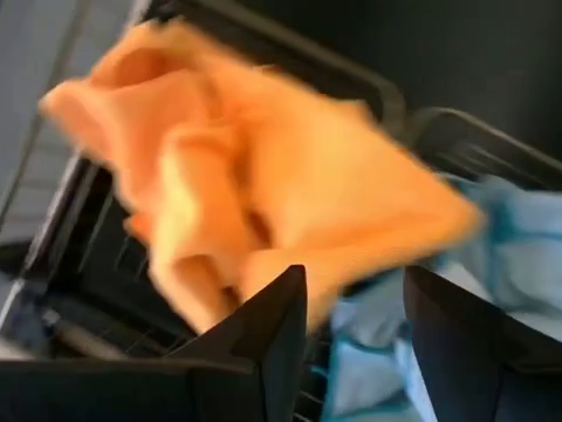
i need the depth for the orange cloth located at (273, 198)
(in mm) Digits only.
239
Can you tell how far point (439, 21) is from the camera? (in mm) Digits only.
327
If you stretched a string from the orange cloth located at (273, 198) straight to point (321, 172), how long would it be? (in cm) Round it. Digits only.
4
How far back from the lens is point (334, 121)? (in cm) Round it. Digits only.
23
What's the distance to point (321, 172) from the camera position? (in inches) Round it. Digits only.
9
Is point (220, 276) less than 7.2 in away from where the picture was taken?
no
